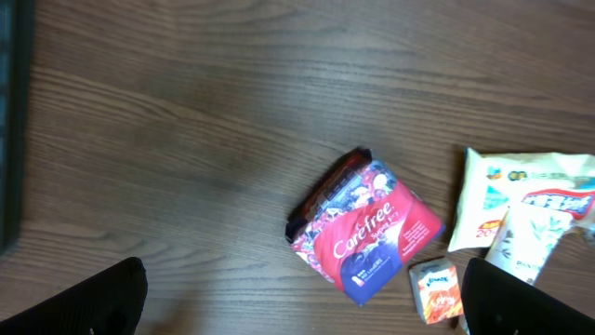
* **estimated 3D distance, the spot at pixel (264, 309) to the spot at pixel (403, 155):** 26.1 cm.
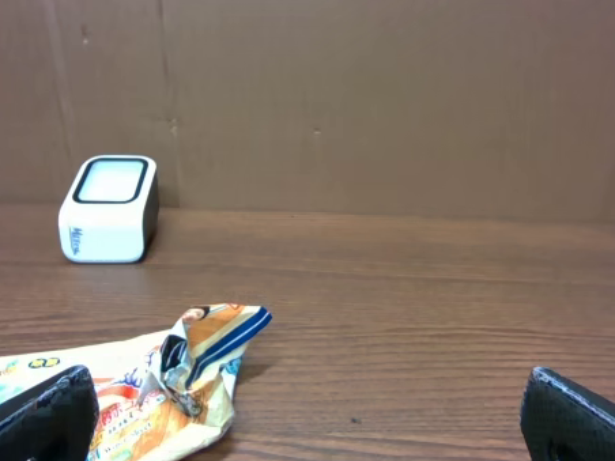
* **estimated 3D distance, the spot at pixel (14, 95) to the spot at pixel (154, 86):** 18.9 cm.
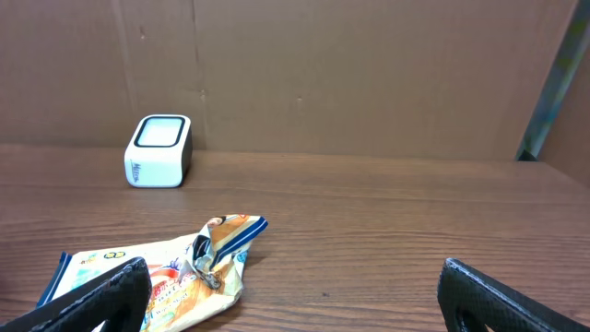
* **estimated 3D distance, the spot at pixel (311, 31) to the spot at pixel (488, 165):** 45.3 cm.
